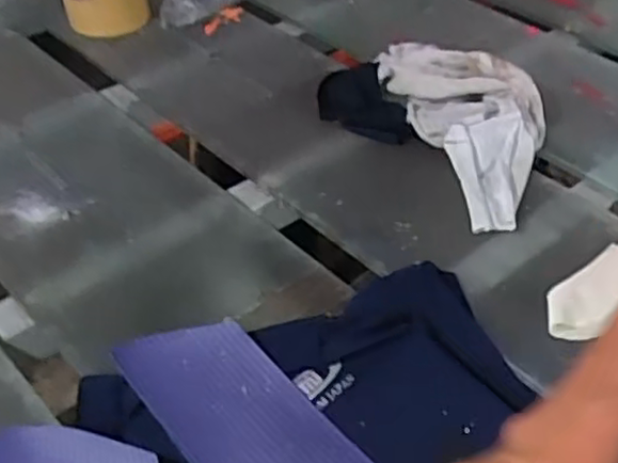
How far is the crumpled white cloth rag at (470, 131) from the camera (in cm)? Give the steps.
Opposite edges: (396, 44), (512, 231)
Actual size ≈ 21.0 cm
Size in the image = √((512 - 396)² + (231 - 44)²) = 220 px
Focal length ≈ 730 px
Distance from the camera = focal length · actual size / size in the image = 730 · 21.0 / 220 = 69.7 cm
